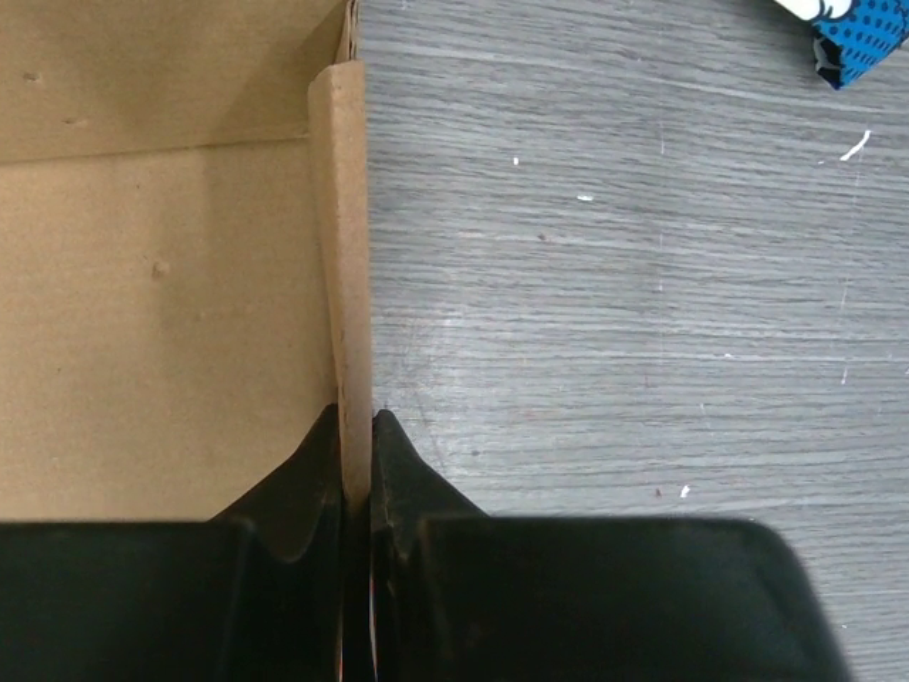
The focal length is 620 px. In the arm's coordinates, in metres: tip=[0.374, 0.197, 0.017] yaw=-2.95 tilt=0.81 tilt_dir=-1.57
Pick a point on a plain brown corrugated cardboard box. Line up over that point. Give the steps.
Plain brown corrugated cardboard box: at (73, 191)
Where the gripper would land: (352, 418)
Error right in the image ~ -0.063 m
Error up in the image ~ 0.053 m
Image right, in the arm's axes = (cos(yaw), sin(yaw)) = (cos(-2.95), sin(-2.95)) = (-0.982, -0.190)
Image up, in the arm's axes = (-sin(yaw), cos(yaw)) = (0.190, -0.982)
Move = error right * image right + error up * image up = -0.063 * (-0.982, -0.190) + 0.053 * (0.190, -0.982) = (0.072, -0.040) m
Target = tip + move = (0.374, 0.197) + (0.072, -0.040) = (0.446, 0.157) m
Distance to move = sqrt(0.072**2 + (-0.040)**2) = 0.082 m
Lined up already (within 0.02 m)? 0.082 >= 0.02, so no
